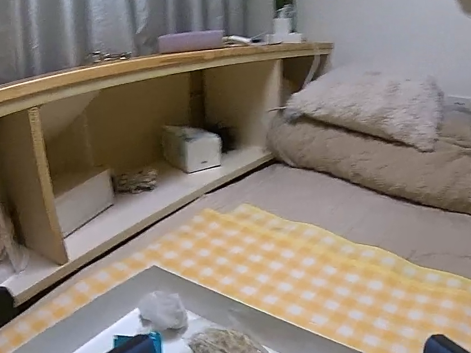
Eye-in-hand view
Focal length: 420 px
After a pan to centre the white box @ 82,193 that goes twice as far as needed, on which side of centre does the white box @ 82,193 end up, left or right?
right
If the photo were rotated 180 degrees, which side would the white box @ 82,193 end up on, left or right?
right
